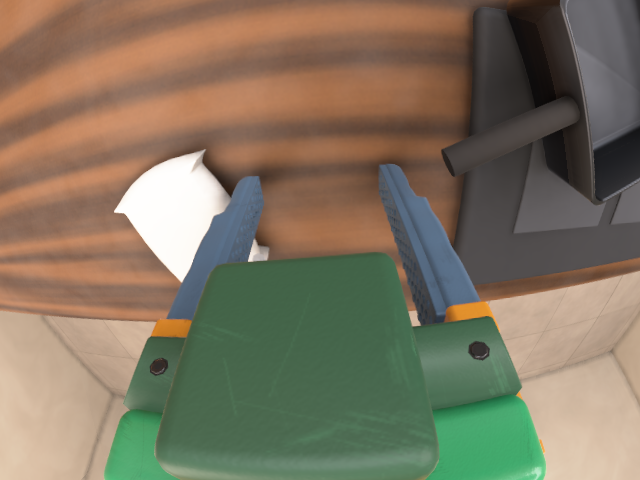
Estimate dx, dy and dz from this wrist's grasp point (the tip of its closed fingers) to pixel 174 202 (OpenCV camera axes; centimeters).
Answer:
(-8.0, 0.9, -0.3)

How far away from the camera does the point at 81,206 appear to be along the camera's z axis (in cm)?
18.2

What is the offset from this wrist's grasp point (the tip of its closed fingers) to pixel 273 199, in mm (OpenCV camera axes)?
(-27, 6, 16)

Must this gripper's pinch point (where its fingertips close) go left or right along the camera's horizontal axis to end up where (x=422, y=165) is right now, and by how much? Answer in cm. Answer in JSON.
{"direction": "right", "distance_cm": 5.7}

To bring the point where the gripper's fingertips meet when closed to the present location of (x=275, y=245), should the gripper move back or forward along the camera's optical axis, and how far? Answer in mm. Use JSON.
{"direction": "forward", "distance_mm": 36}

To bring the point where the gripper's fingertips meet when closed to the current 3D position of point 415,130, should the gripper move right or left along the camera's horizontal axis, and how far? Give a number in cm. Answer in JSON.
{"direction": "right", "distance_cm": 5.1}

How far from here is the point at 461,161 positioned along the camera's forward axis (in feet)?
0.360

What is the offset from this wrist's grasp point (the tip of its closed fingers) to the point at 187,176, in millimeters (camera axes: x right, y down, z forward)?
(-69, -3, -12)

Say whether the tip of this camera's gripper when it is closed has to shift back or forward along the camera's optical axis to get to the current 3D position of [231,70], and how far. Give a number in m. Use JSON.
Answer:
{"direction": "back", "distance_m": 0.027}

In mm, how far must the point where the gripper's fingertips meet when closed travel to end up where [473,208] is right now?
90

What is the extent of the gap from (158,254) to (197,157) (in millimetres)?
72

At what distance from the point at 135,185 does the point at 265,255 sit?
0.089 m

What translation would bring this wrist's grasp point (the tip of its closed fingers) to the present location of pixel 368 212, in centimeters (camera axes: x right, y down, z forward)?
(2.9, 1.3, 2.2)

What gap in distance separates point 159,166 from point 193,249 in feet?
0.176

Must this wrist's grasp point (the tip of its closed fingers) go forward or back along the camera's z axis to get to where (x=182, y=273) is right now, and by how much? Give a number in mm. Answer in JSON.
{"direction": "forward", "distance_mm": 27}

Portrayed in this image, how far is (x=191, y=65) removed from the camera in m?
0.136

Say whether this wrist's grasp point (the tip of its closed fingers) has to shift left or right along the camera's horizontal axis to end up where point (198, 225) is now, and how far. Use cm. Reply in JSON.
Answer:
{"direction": "left", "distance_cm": 6.9}

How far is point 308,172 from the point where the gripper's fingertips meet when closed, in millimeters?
12

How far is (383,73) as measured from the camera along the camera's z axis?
0.460ft

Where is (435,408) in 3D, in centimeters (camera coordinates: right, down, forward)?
(2.0, 3.0, 4.9)
